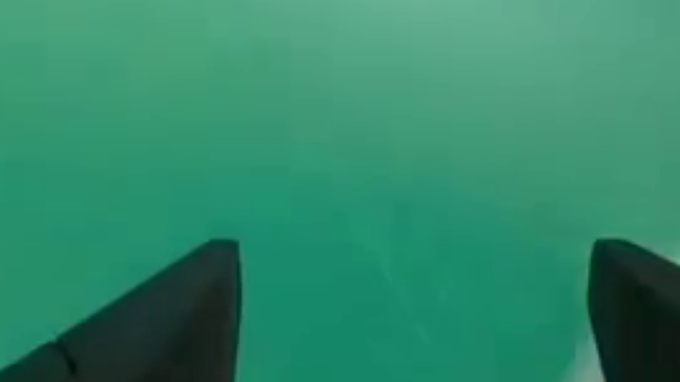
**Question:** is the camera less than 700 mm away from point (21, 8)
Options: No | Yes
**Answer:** Yes

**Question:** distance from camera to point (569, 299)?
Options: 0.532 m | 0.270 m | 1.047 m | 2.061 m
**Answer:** 0.270 m

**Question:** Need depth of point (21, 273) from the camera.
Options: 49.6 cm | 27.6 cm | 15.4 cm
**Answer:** 27.6 cm

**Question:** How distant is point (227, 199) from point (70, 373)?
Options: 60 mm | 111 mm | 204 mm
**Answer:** 204 mm

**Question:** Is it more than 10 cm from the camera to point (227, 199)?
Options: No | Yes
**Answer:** Yes

